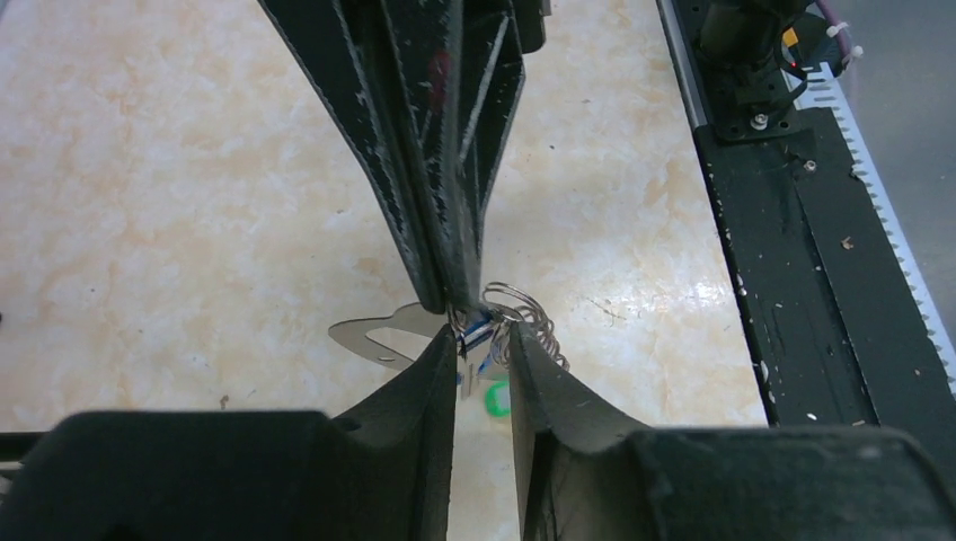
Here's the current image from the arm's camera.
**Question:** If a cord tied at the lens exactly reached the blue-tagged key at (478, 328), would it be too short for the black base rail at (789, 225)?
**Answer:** Yes.

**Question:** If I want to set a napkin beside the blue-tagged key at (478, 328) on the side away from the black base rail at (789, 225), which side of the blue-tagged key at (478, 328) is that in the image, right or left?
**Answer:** Left.

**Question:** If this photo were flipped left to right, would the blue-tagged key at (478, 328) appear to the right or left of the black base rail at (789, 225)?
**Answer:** Right.

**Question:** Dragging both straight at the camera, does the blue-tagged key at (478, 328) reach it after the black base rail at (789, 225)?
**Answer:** No.

